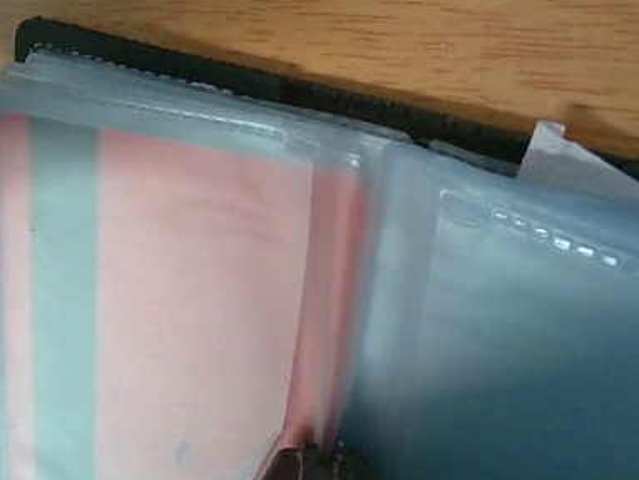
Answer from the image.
Point (62, 248) sits 9.3 cm from the camera.
The segment joining point (69, 417) and point (263, 241) has a length of 4.6 cm.
From where the picture was taken, point (69, 417) is about 10.2 cm away.
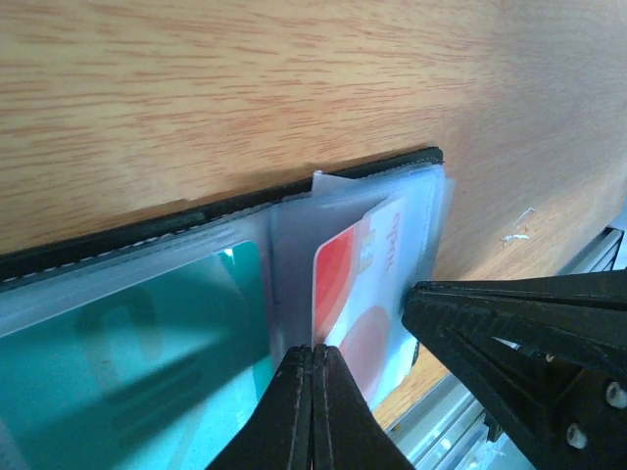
Point (572, 76) sits 22.9 cm from the camera.
The segment joining point (572, 76) and point (66, 353) has a length of 28.3 cm.
From where the picture was taken, point (66, 353) is about 7.1 cm away.
